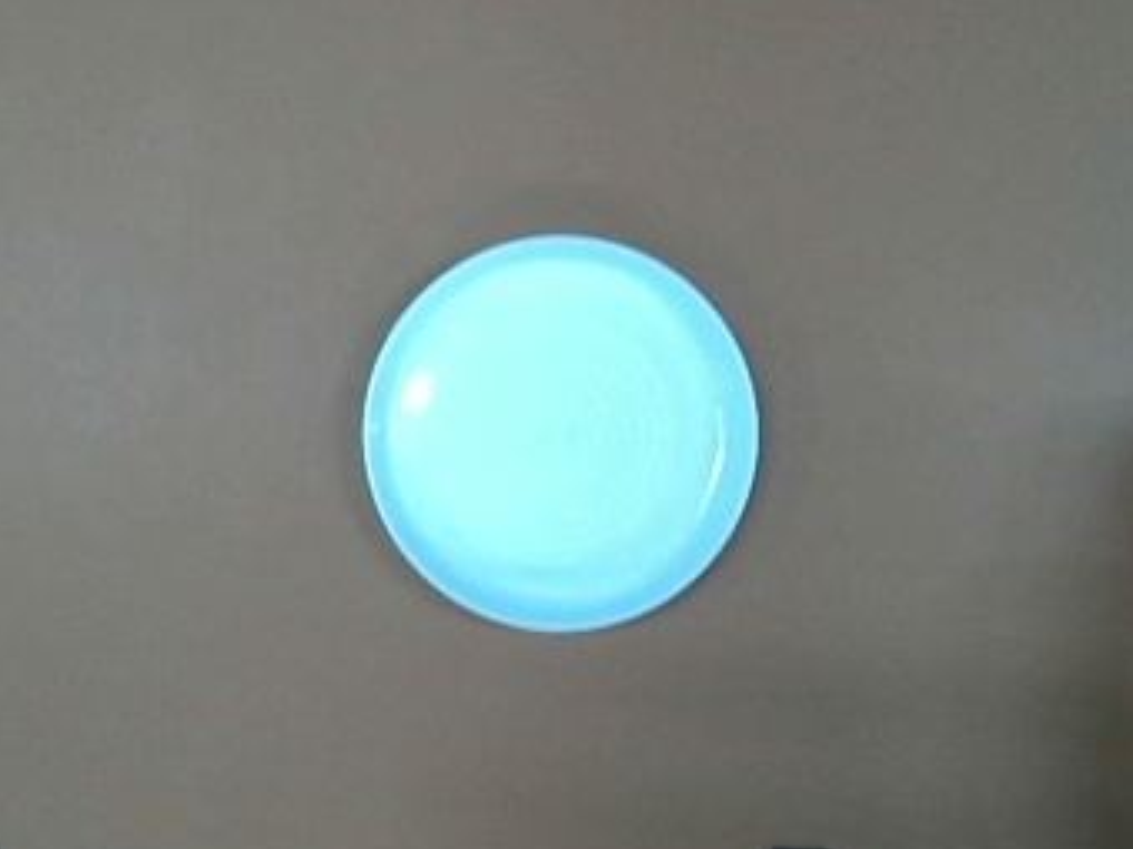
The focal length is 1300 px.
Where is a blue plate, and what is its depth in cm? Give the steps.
Location: (563, 409)
Endpoints: (561, 235), (561, 630)
Apparent span = 630 - 235 = 395 px
Actual span ≈ 18.7 cm
Distance from the camera = focal length · actual span / apparent span = 1300 · 18.7 / 395 = 61.5 cm
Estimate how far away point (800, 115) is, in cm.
63.5
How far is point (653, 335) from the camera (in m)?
0.622
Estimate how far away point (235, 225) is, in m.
0.637
